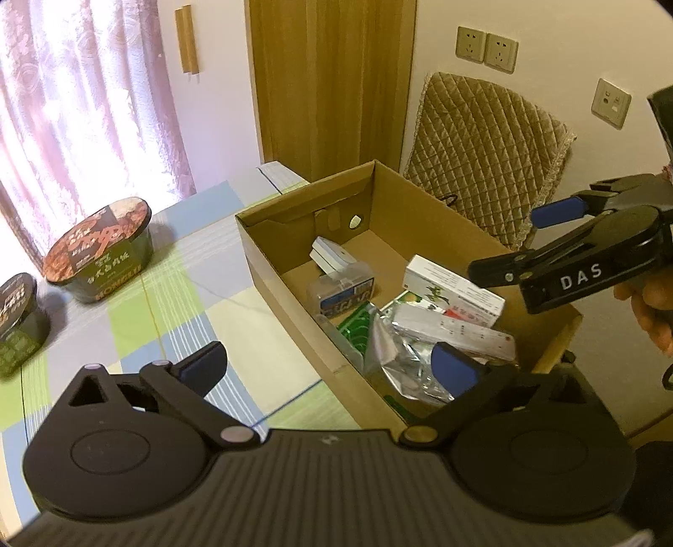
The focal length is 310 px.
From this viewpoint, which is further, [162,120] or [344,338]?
[162,120]

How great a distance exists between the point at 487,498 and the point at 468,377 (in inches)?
2.44

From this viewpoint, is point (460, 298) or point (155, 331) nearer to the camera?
point (460, 298)

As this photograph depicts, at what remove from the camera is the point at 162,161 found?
123.1cm

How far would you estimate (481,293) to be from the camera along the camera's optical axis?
0.331 m

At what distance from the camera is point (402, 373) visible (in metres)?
0.280

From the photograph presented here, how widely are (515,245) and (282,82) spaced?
657mm

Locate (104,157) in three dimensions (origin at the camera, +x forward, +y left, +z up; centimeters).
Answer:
(103.2, 97.0, 48.0)

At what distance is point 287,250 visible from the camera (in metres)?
0.419

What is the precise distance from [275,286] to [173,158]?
4.172 ft

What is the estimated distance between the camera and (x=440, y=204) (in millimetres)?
351

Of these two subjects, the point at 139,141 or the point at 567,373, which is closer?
the point at 567,373

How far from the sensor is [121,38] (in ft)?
2.468

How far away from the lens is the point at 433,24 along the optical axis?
618 mm

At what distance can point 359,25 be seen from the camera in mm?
570

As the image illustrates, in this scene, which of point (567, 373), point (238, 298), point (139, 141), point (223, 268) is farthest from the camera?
point (139, 141)

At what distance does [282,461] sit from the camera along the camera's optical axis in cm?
5.1

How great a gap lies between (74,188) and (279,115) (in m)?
1.093

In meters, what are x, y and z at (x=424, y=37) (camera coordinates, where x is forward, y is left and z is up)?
(0.665, -0.260, 0.639)

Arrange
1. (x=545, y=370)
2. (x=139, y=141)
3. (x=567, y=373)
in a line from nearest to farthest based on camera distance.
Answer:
(x=567, y=373) → (x=545, y=370) → (x=139, y=141)

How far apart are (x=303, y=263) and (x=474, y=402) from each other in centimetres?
39.5

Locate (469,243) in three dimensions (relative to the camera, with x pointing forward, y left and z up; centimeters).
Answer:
(34.0, -16.2, 2.9)

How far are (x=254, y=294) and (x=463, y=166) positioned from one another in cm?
62.4
